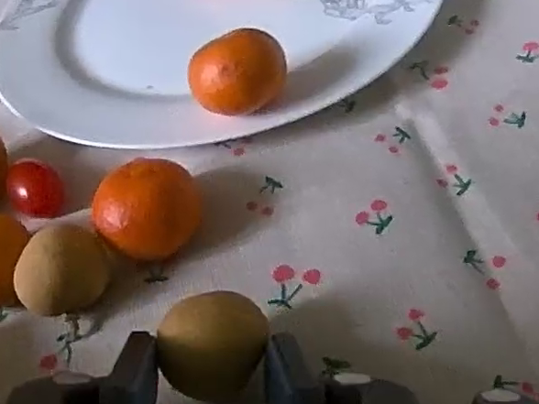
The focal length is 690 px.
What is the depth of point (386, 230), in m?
0.192
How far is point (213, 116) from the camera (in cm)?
23.3
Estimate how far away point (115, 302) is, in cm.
20.3
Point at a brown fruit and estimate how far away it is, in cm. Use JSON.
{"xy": [214, 345], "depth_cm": 14.0}
